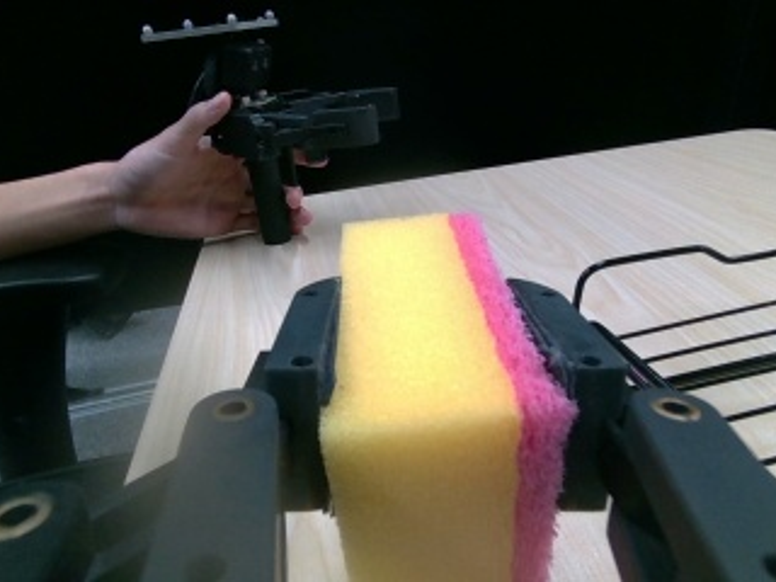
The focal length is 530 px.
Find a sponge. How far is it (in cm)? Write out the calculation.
Location: (447, 418)
Edges: (333, 397), (566, 397)
Span in the image = 566 - 333 = 233 px
Real span ~ 3.3 cm
Depth = focal length * real span / span in the image = 530 * 3.3 / 233 = 7.5 cm
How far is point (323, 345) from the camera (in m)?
0.080
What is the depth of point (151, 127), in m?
1.107
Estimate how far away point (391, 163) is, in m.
1.191
